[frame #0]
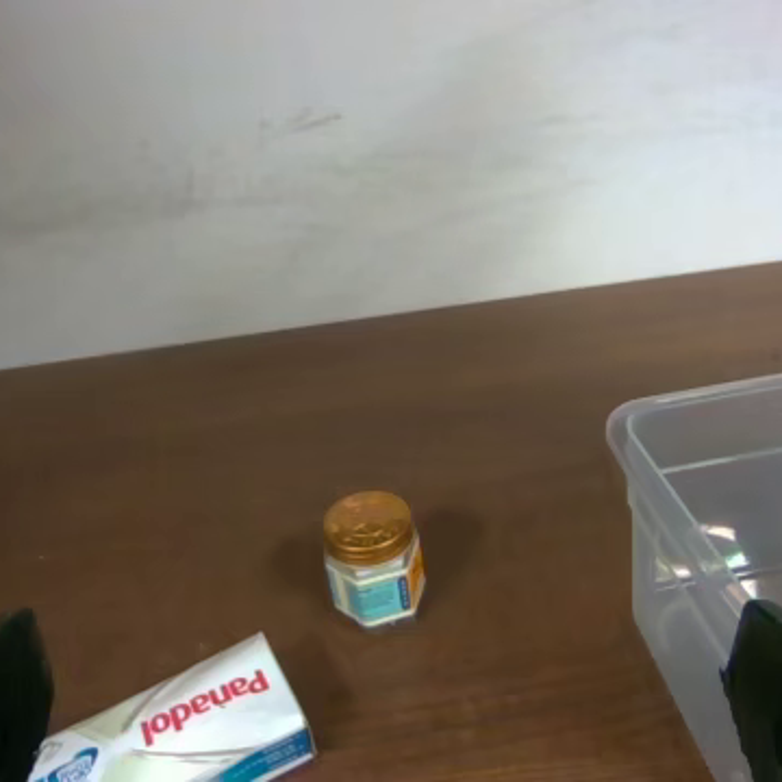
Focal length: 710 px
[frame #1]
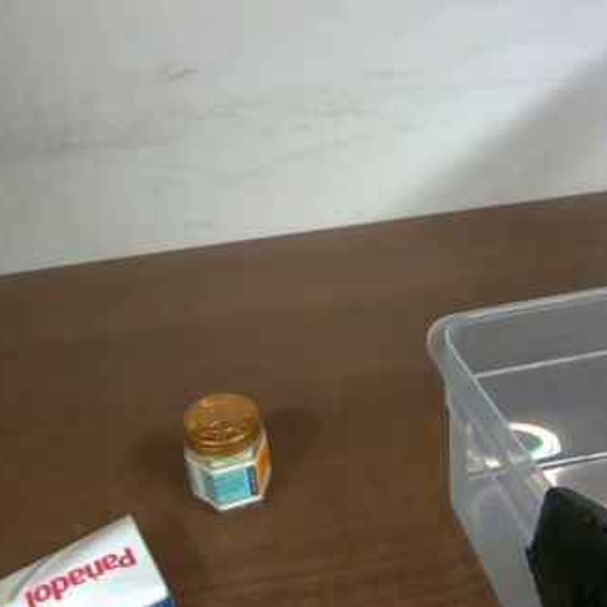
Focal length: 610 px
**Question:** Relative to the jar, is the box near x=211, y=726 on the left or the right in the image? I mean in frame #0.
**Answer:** left

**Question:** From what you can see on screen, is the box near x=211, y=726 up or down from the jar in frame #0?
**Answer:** down

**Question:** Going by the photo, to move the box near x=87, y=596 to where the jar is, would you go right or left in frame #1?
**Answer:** right

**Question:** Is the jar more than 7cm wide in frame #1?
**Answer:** no

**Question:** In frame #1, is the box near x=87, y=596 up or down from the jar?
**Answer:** down

